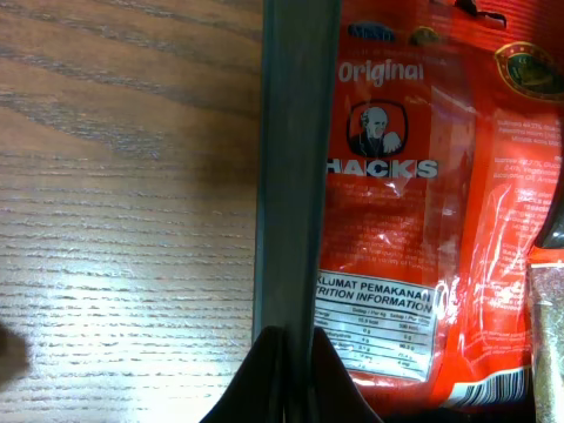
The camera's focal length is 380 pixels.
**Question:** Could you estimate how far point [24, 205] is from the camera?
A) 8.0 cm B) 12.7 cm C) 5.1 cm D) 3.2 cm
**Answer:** B)

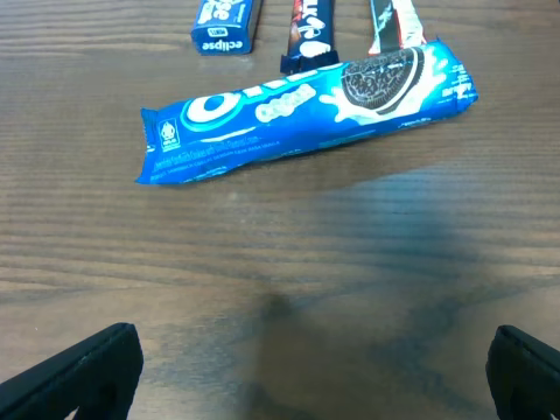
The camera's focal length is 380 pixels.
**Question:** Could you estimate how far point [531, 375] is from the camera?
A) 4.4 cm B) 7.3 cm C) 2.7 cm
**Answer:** B)

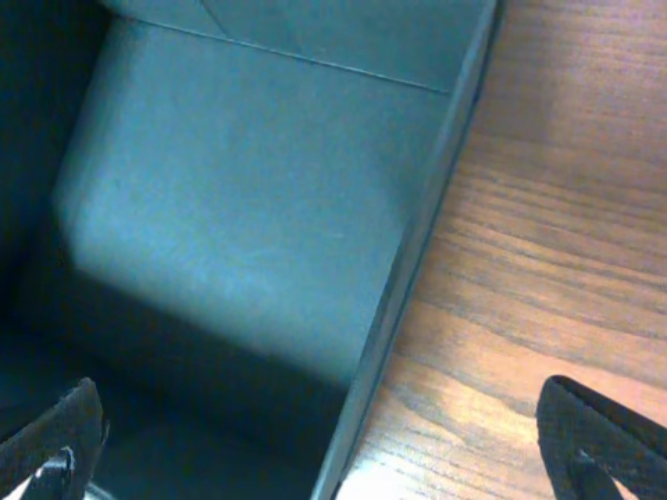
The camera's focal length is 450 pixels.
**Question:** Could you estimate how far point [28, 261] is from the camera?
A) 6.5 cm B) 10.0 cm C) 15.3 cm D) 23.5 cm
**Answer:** D)

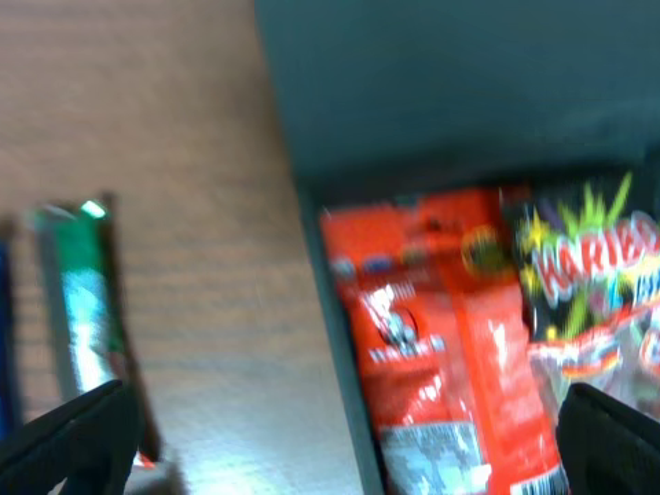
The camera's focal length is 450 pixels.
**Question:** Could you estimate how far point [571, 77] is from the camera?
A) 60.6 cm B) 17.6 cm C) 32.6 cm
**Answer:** B)

